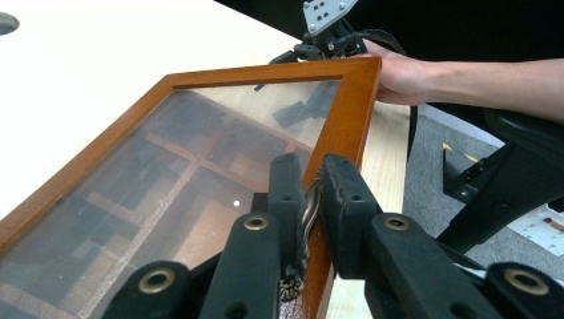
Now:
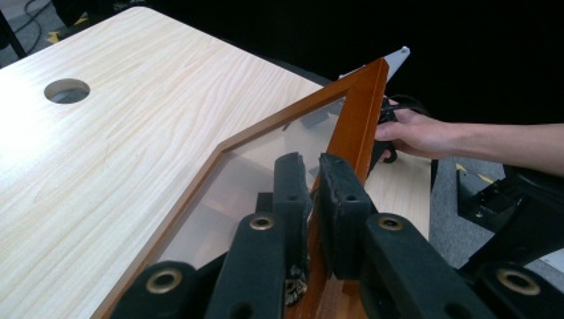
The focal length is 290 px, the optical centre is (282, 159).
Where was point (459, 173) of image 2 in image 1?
[445, 152]
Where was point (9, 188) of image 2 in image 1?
out of view
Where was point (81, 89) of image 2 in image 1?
[6, 24]
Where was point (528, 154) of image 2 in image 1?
[512, 93]
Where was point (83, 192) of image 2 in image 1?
out of view
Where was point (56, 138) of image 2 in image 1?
out of view
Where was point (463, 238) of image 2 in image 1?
[448, 216]
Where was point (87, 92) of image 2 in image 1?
[12, 26]
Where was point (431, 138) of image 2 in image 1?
[406, 76]
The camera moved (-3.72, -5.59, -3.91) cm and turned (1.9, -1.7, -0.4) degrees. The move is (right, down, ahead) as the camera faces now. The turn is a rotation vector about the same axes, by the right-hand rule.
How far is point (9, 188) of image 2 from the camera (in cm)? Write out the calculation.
In image 1: out of view, so can't triangulate
Depth ≈ 28.9 cm
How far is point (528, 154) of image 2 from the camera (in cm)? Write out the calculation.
In image 1: (512, 93)
Lens distortion: small
Corrected for the turn = (512, 93) rotated by (-1.9, 1.7, 0.4) degrees = (525, 103)
Parallax in y = 103 - 154 = -51 px
Pixels from centre = 103 - 159 = -56 px
Depth = (focal length · move down - pixels from centre · move ahead) / parallax = (290 · (-5.59) - (-56) · (-3.91)) / (-51) = (-1621.1 - 218.96) / (-51) = -1840.06 / (-51) = 36.1 cm
